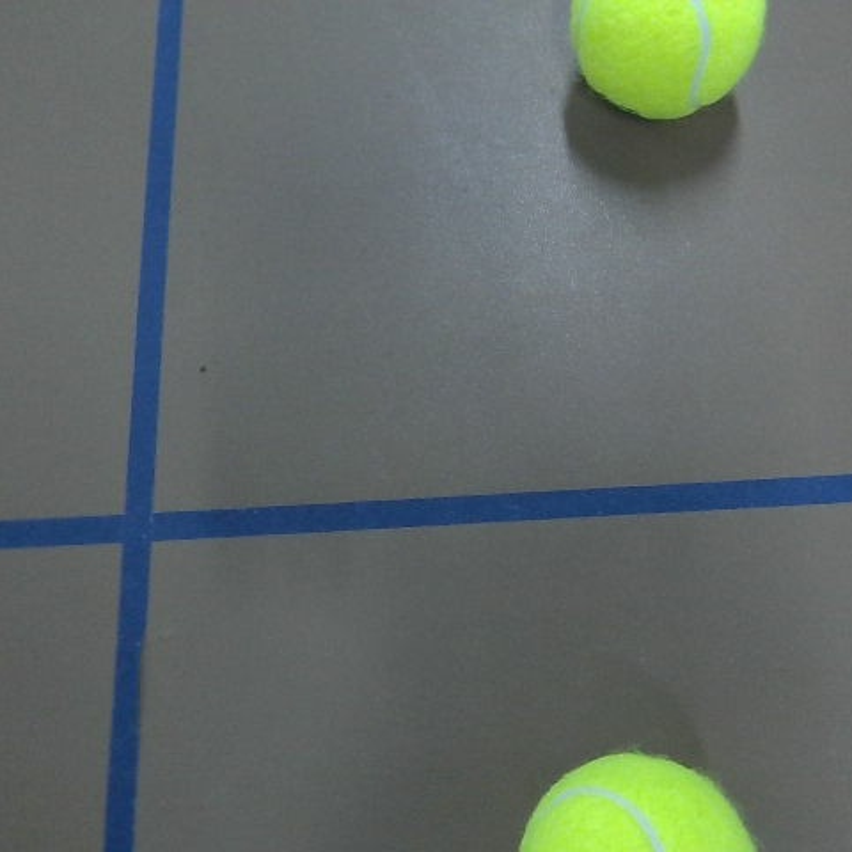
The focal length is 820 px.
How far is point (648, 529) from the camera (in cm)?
27.8
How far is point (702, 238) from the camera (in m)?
0.302
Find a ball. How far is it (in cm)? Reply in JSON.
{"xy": [661, 57], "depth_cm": 27.5}
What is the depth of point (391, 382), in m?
0.288
